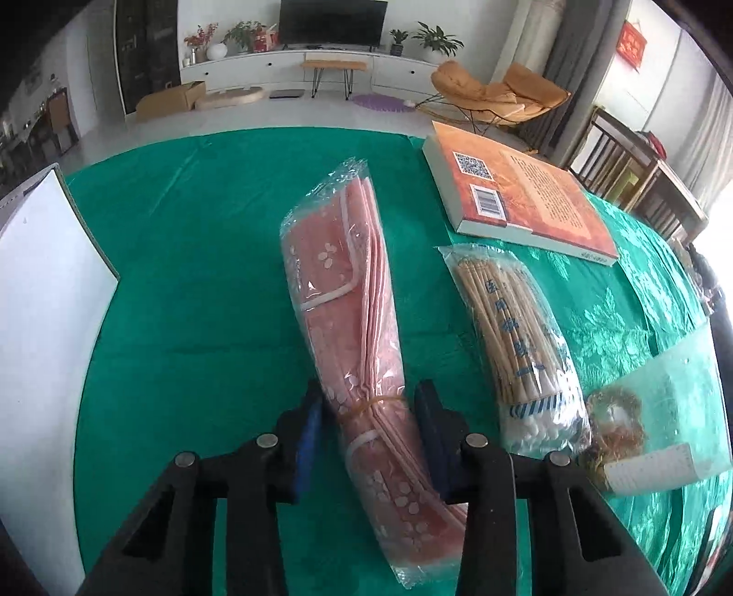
depth of point x=522, y=160
(in metres) Answer: 0.244
Need depth of the pink cloth pack at x=348, y=298 from the camera. (in metres) Answer: 0.111
Which is farther from the spot the photo was taken from, the green tablecloth at x=193, y=275 or the orange book at x=518, y=193? Answer: orange book
Say the depth of point x=385, y=500. (in metres) Answer: 0.084
I'd like the distance from the camera to point x=364, y=256. (in metres) Answer: 0.114
How far away does point x=211, y=195 sit from the point where this was shot, in metres? Answer: 0.175
